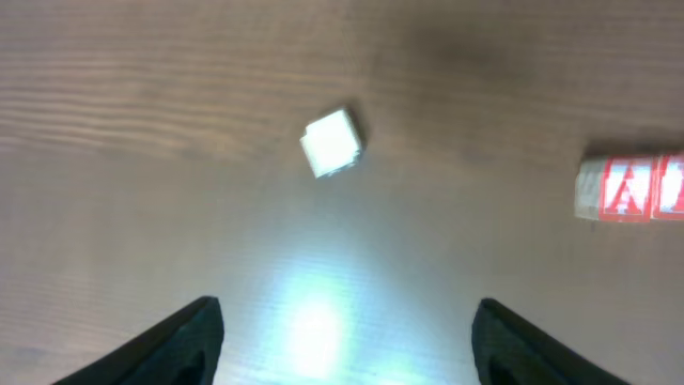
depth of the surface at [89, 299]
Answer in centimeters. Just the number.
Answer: 30.7
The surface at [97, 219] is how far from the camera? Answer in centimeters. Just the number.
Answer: 30.3
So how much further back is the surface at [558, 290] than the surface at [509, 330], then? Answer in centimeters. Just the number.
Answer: 17.3
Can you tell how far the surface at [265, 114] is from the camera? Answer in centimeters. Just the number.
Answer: 27.6
